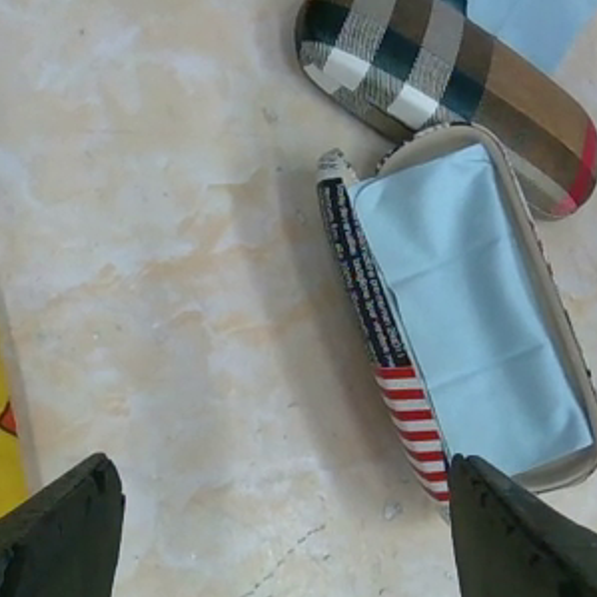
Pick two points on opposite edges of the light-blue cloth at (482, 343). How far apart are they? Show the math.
Real size ≈ 13.5 cm
Edges: (416, 166), (528, 468)
Apparent size = √((528 − 416)² + (468 − 166)²) = 322 px
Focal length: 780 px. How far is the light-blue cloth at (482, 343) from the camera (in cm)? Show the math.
Distance from the camera = focal length × real size ÷ apparent size = 780 × 13.5 ÷ 322 = 32.7 cm
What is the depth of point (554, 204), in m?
0.353
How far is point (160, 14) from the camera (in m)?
0.324
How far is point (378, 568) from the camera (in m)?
0.324
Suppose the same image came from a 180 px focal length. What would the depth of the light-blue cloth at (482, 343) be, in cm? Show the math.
Distance from the camera = focal length × real size ÷ apparent size = 180 × 13.5 ÷ 322 = 7.5 cm
